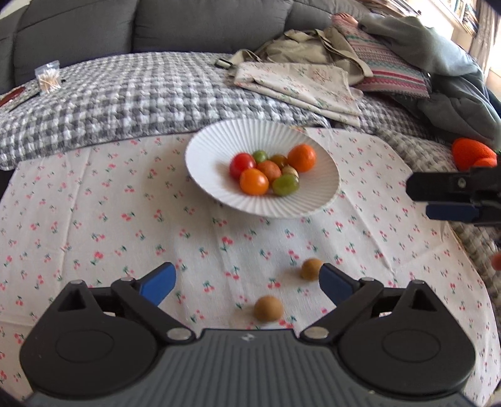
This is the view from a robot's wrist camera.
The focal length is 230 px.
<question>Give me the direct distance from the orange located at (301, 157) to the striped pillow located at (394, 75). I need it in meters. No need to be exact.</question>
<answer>Close to 0.54 meters.</answer>
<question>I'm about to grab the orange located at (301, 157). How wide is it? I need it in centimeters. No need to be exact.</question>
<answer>4 centimeters or so.</answer>
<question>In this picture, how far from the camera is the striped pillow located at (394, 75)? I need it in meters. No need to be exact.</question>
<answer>The striped pillow located at (394, 75) sits about 0.52 meters away.</answer>
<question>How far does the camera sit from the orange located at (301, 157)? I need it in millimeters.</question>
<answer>Close to 314 millimeters.</answer>
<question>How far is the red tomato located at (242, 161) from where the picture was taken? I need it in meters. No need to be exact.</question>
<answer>The camera is 0.31 meters from the red tomato located at (242, 161).</answer>
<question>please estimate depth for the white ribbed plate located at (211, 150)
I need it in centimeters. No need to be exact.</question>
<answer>33 centimeters, roughly.</answer>
